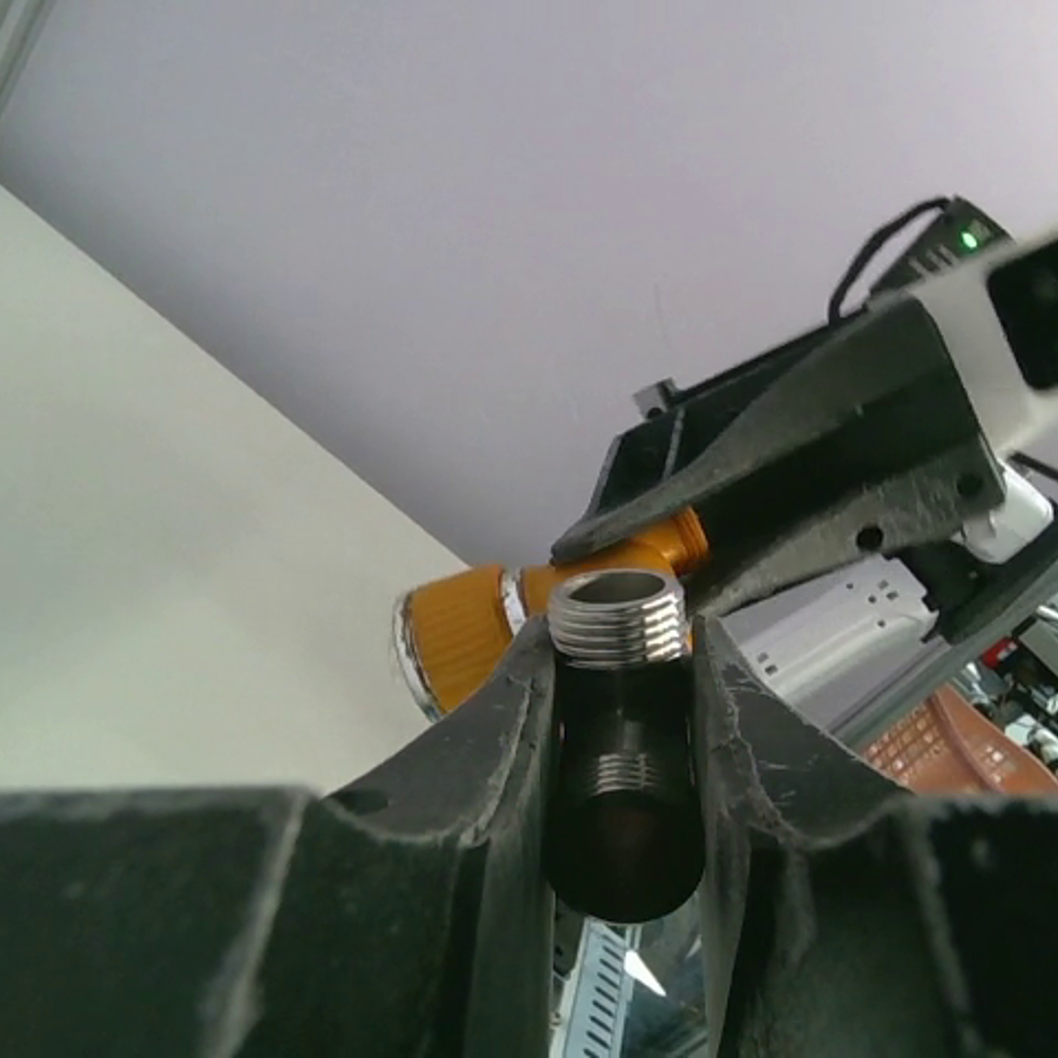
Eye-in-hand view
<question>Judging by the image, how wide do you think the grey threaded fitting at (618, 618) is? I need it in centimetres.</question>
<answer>2 centimeters</answer>
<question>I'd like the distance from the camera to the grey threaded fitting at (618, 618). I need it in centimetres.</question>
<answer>12 centimeters</answer>
